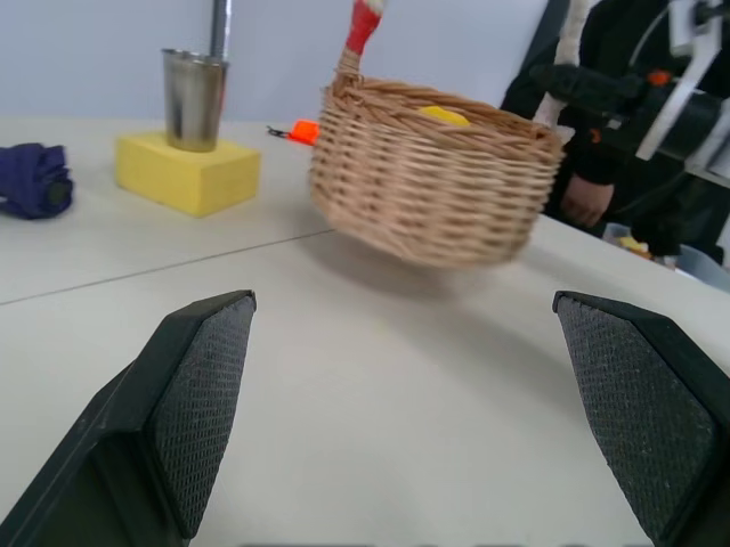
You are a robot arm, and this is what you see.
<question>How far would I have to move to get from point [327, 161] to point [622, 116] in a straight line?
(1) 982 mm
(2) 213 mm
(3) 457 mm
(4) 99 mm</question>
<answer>2</answer>
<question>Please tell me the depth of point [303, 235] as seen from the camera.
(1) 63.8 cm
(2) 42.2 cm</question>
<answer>2</answer>
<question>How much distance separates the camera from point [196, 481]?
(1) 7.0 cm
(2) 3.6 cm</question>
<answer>1</answer>
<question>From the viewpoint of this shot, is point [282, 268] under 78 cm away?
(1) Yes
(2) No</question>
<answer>1</answer>
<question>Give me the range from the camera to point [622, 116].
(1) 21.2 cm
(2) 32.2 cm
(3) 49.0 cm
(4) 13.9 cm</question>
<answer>2</answer>
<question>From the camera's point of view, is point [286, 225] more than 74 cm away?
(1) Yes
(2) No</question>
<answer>2</answer>
